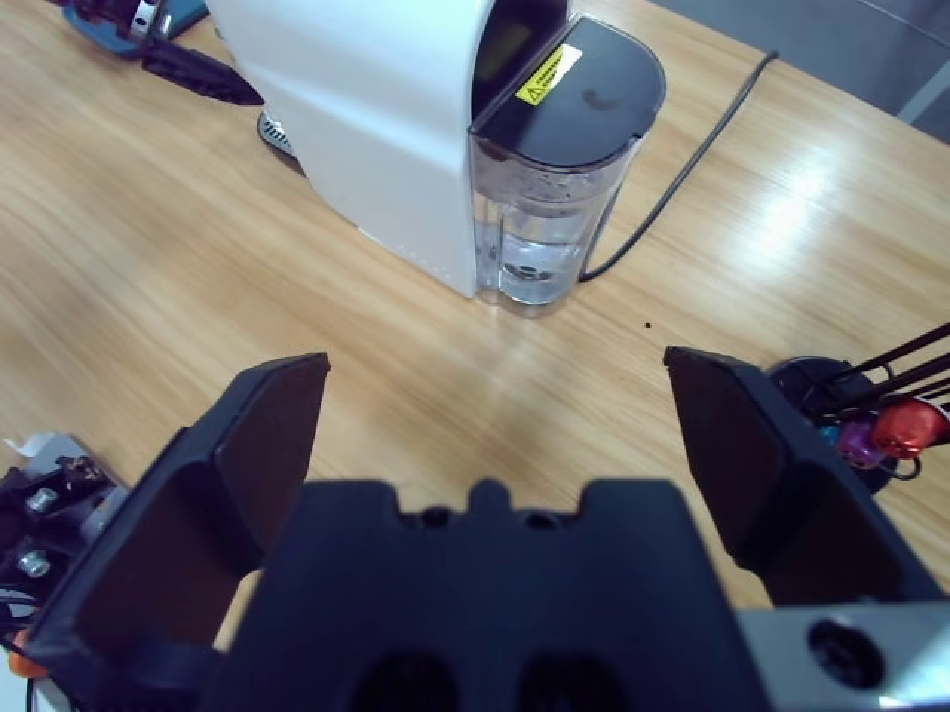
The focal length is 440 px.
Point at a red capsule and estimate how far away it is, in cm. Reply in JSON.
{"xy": [912, 423], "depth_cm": 22.8}
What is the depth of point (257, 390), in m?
0.087
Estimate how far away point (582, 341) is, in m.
0.355
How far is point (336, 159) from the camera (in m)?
0.305
